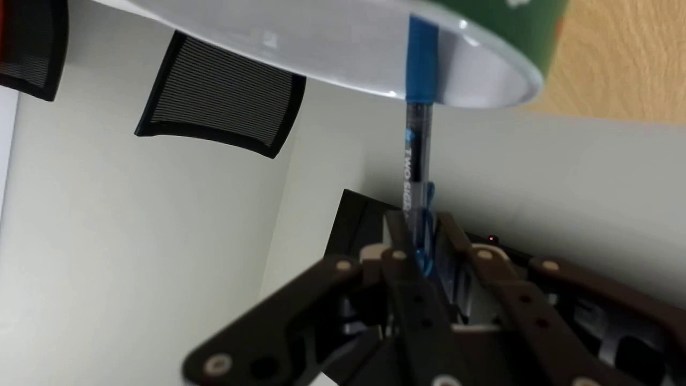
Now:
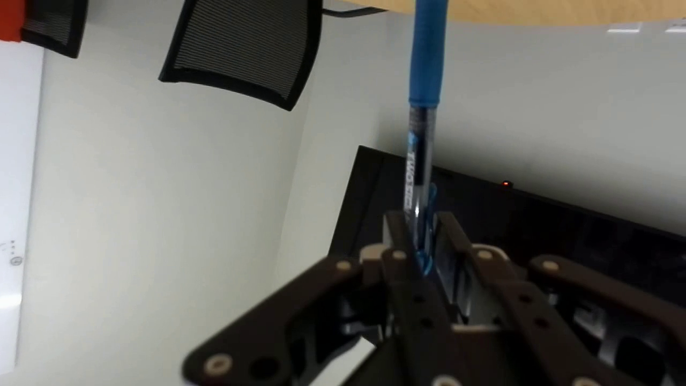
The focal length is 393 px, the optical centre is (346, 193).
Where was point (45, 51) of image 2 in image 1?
[19, 95]
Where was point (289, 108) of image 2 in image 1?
[272, 156]
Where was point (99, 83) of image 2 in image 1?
[76, 125]
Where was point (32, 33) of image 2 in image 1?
[7, 77]
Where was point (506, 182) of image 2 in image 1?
[491, 237]
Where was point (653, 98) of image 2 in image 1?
[635, 161]
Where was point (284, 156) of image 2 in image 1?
[268, 195]
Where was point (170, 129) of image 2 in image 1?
[149, 170]
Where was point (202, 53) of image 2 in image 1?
[181, 106]
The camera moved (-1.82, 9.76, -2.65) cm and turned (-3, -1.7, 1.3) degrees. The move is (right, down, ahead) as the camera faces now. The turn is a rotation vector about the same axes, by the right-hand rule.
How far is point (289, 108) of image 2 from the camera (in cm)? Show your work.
Same point in image 1: (272, 156)
Lens distortion: small
Corrected for the turn = (272, 156) rotated by (3, 1.7, -1.3) degrees = (283, 137)
Shift in y = 137 - 108 = 29 px
Pixels from centre = 137 - 193 = -56 px
Depth = (focal length * move down - pixels from centre * move ahead) / shift = (393 * 9.76 - (-56) * (-2.65)) / 29 = (3835.68 - 148.4) / 29 = 3687.28 / 29 = 127.1 cm
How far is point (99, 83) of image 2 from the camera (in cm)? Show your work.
Same point in image 1: (76, 125)
Lens distortion: small
Corrected for the turn = (76, 125) rotated by (3, 1.7, -1.3) degrees = (89, 111)
Shift in y = 111 - 83 = 28 px
Pixels from centre = 111 - 193 = -82 px
Depth = (focal length * move down - pixels from centre * move ahead) / shift = (393 * 9.76 - (-82) * (-2.65)) / 28 = (3835.68 - 217.3) / 28 = 3618.38 / 28 = 129.2 cm
